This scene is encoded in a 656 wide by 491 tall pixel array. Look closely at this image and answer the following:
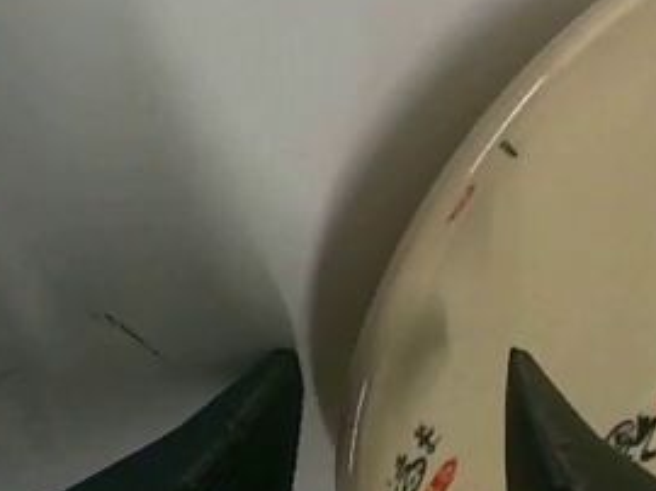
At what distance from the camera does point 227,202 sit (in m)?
0.130

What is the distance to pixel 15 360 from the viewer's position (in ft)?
0.409

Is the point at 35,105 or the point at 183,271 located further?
the point at 183,271

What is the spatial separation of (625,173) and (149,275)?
0.088 meters

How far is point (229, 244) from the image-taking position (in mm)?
133

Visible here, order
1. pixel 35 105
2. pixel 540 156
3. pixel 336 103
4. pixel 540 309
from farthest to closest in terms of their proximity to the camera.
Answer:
pixel 540 309
pixel 540 156
pixel 336 103
pixel 35 105

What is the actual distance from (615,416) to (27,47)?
0.155 meters

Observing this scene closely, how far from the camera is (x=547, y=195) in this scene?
6.29 inches

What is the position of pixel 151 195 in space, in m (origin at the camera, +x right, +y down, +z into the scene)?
(-0.022, -0.006, 0.123)

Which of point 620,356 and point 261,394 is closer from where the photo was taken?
point 261,394

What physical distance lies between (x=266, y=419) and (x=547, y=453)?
0.122ft

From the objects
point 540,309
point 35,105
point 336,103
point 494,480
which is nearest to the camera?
point 35,105

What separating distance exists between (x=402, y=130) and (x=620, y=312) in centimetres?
7.8

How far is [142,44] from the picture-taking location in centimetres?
11.2

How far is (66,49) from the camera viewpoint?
0.108 metres

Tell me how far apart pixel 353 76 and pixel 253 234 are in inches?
1.01

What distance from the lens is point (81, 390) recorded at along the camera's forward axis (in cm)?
13.2

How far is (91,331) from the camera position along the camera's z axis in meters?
0.128

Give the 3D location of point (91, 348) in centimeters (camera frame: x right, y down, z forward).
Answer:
(-3.1, 1.4, 13.0)

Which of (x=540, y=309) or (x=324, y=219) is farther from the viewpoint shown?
(x=540, y=309)

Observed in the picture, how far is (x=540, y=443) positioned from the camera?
3.98 inches

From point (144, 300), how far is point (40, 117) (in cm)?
3.0

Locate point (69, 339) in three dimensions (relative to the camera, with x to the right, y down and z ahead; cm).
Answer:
(-3.3, 1.2, 12.7)
